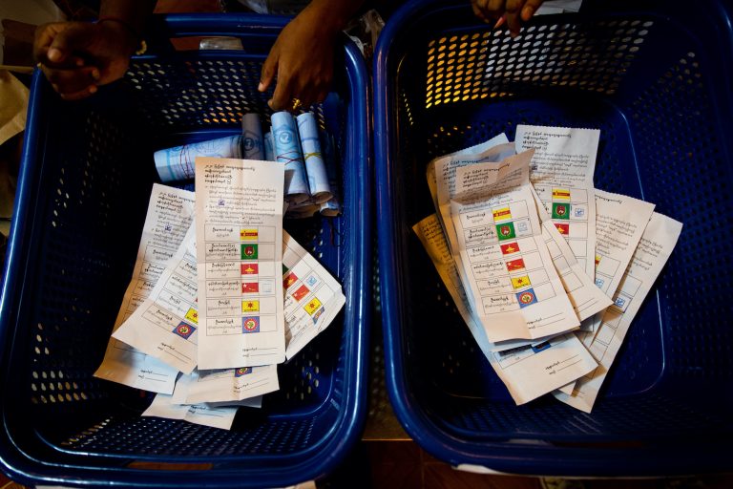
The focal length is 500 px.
What depth would a depth sensor at the camera report for the ballot paper at (240, 263) in mm? 548
Camera-to-point (675, 388) range in mm? 550
Checking: how far is point (578, 353) from my camera right now in mm? 533
Does point (481, 227) or point (21, 221) sit farther from the camera? point (481, 227)
